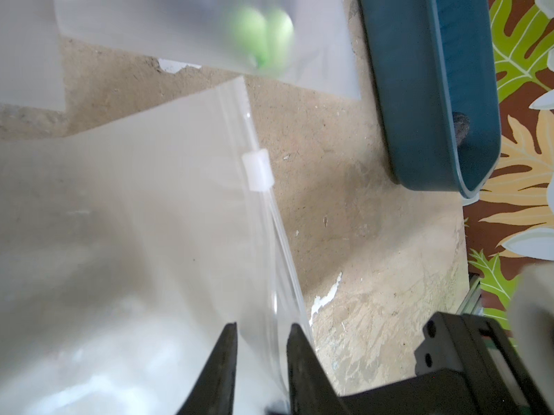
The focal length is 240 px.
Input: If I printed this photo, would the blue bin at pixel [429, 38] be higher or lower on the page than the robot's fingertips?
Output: higher
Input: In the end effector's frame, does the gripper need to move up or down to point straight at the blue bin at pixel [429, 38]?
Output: up
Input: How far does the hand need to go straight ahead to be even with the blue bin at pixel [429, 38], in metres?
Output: 0.195 m
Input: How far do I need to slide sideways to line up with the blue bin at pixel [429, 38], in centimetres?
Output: 15.1 cm right
